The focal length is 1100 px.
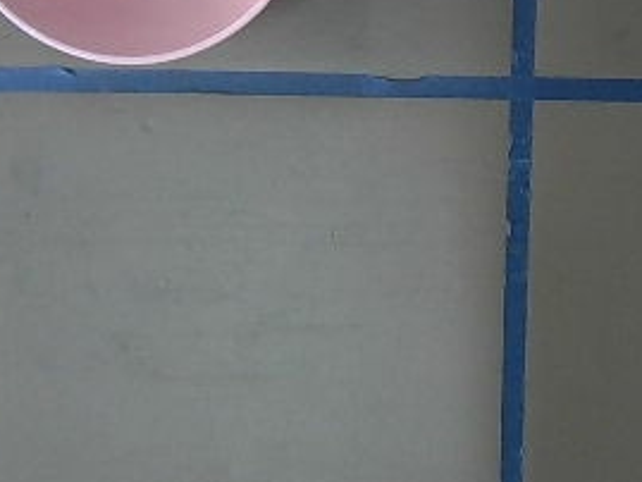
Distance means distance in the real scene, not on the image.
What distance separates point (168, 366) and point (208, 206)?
73 mm

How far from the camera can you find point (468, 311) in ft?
1.56

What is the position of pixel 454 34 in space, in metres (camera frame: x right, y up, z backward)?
(0.055, 0.085, -0.449)

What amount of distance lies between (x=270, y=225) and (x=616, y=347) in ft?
0.52

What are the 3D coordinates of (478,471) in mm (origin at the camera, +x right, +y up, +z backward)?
(70, -101, -494)

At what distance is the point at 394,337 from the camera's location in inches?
19.06

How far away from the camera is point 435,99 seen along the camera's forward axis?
45.7cm

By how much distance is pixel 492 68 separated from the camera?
0.45m

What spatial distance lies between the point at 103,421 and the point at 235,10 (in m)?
0.20

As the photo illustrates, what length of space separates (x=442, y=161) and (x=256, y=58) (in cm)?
8.9

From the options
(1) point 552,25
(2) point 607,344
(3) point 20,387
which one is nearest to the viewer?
(1) point 552,25

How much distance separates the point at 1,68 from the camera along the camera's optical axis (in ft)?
1.57

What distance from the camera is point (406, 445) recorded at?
0.49 m

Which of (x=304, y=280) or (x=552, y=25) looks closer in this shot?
(x=552, y=25)

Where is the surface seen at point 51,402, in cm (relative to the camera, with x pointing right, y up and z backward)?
(-11.6, -6.9, -51.1)

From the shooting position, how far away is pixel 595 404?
48.0cm

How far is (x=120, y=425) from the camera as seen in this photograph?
51.0cm

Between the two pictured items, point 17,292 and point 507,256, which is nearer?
point 507,256

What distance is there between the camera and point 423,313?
48.0 centimetres

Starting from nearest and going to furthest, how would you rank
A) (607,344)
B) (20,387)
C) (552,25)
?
(552,25)
(607,344)
(20,387)

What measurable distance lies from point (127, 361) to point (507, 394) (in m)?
0.17

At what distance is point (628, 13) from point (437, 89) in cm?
8.5

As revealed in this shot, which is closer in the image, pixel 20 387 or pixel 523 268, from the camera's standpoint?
pixel 523 268
